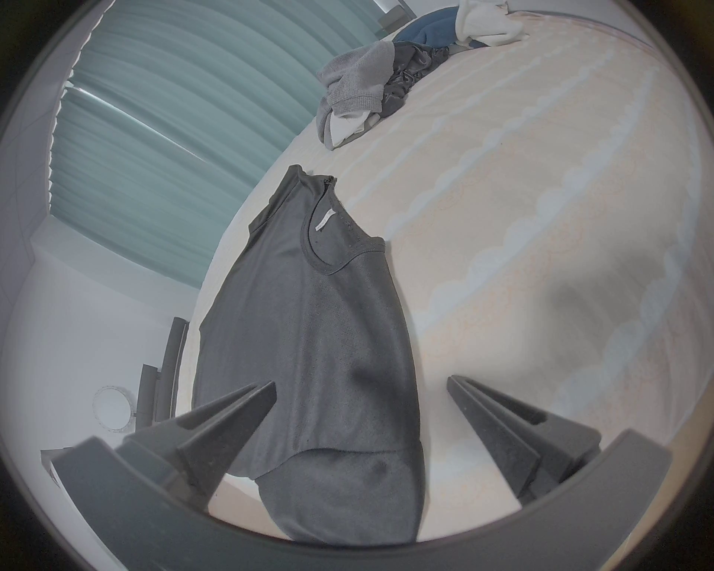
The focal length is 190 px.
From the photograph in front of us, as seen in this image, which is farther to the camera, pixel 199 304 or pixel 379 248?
pixel 199 304

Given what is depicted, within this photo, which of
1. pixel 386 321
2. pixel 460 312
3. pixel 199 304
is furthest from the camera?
pixel 199 304

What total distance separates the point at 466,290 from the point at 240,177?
71.76 inches

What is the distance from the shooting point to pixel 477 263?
9.8 centimetres

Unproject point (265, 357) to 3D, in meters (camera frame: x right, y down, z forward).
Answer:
(-0.105, 0.084, 0.203)

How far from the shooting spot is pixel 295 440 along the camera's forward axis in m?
0.128

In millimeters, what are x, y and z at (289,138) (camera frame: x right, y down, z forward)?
(-499, -1098, 1179)

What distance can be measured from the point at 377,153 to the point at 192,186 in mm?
1876

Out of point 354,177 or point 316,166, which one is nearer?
point 354,177

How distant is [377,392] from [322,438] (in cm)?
5.8

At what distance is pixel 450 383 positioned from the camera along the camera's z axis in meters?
0.084

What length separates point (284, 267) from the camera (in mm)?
251

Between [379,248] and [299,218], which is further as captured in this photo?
[299,218]

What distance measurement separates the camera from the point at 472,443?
67mm

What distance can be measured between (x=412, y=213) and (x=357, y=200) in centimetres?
8.0

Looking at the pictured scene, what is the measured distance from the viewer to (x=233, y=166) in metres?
1.226

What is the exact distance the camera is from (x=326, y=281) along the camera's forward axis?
0.585 feet

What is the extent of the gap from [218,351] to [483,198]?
18.61 inches

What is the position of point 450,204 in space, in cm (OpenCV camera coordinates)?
(6.8, -5.8, 12.4)

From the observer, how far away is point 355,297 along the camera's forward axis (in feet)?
0.483

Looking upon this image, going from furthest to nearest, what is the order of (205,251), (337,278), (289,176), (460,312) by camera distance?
(205,251) > (289,176) > (337,278) > (460,312)

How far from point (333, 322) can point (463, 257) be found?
0.106 metres

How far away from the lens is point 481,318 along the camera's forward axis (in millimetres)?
88
